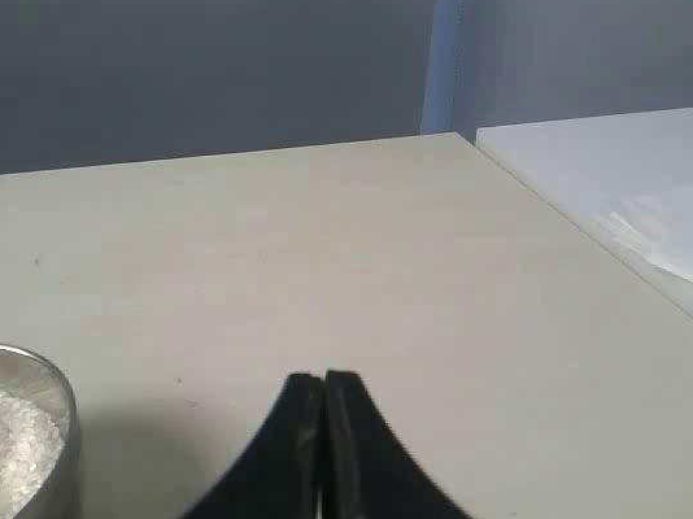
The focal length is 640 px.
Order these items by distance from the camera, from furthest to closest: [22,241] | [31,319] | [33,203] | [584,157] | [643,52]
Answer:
[643,52] → [584,157] → [33,203] → [22,241] → [31,319]

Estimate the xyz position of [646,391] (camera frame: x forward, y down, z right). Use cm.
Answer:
(38.7, 7.7, 17.7)

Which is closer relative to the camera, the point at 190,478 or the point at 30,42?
the point at 190,478

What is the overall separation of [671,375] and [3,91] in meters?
0.723

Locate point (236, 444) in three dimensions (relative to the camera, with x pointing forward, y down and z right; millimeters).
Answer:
(345, 99, -59)

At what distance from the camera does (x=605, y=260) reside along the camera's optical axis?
0.503 meters

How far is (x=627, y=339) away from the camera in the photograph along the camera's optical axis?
0.425 m

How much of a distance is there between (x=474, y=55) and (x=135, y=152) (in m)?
0.540

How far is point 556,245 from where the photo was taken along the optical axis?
521 mm

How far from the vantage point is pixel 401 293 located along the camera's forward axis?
0.463 meters

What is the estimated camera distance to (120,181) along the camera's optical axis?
613 millimetres

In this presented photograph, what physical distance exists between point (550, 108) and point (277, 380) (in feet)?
2.373

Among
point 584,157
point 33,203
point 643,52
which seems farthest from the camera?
point 643,52

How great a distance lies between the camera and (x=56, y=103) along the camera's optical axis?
755 millimetres

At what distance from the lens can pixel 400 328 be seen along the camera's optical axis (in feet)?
1.408

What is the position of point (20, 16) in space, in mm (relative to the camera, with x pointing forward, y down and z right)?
(696, -268, -359)

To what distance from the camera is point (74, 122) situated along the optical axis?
0.775 m

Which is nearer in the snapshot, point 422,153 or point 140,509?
point 140,509

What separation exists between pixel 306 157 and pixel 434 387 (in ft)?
1.134

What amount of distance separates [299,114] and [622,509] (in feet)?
2.320

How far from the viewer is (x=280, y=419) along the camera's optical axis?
0.315ft

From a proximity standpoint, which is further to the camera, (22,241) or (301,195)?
(301,195)

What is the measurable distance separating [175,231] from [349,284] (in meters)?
0.164
